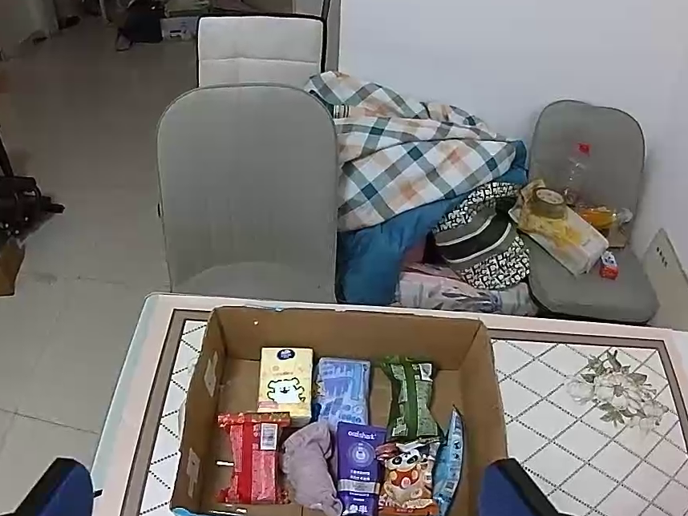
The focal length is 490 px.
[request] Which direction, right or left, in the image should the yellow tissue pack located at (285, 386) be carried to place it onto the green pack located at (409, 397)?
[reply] right
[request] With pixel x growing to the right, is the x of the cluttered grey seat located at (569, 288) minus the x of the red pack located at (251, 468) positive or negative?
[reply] positive
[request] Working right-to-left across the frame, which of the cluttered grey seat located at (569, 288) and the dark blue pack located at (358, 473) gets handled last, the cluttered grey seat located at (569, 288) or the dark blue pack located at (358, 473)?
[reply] the dark blue pack
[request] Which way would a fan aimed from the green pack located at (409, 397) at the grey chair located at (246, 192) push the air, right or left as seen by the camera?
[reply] left
